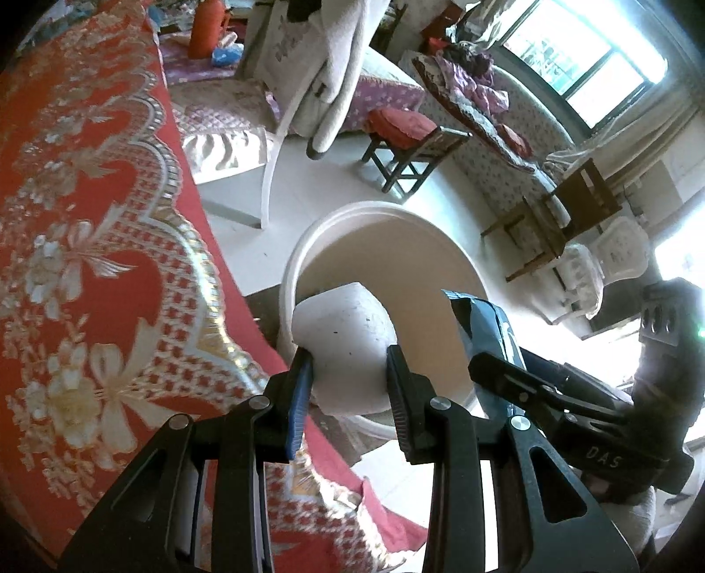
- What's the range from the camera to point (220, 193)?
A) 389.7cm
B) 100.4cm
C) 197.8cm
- B
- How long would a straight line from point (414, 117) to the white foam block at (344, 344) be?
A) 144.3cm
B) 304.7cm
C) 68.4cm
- A
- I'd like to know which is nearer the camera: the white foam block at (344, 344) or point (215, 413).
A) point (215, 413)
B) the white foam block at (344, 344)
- B
